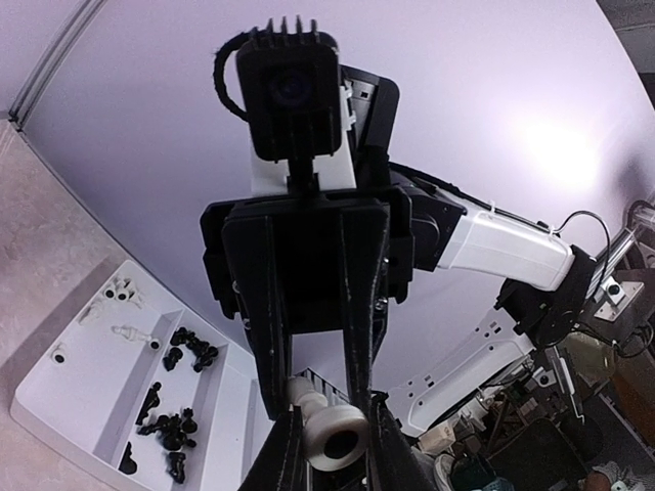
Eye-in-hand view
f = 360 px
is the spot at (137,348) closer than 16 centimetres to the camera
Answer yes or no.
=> No.
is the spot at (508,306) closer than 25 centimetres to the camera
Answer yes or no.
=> No.
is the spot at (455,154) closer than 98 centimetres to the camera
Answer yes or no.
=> Yes.
